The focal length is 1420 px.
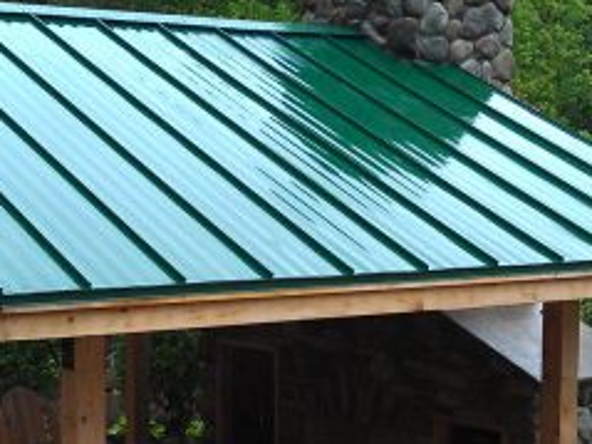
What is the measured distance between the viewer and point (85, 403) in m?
6.09

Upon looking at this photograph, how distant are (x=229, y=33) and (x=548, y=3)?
424 inches

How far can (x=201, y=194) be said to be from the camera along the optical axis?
675 centimetres

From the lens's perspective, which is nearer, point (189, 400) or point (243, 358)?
point (243, 358)

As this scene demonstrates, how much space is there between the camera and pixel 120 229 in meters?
6.11

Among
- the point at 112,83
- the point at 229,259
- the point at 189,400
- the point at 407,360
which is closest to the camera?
the point at 229,259

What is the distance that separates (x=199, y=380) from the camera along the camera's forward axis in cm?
1321

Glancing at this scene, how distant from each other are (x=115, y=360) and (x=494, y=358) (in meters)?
6.33

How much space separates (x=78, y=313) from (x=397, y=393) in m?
4.33

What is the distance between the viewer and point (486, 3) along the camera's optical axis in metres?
10.8

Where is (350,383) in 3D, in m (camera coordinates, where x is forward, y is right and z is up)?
(9.77, 0.38, -1.11)

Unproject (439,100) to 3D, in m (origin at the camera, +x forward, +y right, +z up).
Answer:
(9.50, 0.95, 0.80)

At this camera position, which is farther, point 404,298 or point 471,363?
point 471,363

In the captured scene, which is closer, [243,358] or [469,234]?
[469,234]

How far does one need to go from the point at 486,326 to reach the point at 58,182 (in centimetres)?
343

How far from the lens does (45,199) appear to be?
6228 millimetres

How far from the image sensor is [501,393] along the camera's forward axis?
28.7 ft

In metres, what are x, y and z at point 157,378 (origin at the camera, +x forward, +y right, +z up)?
(13.33, -1.31, -1.47)

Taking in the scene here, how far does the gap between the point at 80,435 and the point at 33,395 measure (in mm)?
3727

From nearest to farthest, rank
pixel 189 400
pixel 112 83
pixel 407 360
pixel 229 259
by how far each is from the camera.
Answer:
pixel 229 259 < pixel 112 83 < pixel 407 360 < pixel 189 400

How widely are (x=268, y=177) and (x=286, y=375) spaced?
3.45 meters

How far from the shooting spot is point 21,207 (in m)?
6.06

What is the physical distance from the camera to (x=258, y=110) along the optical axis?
817 centimetres
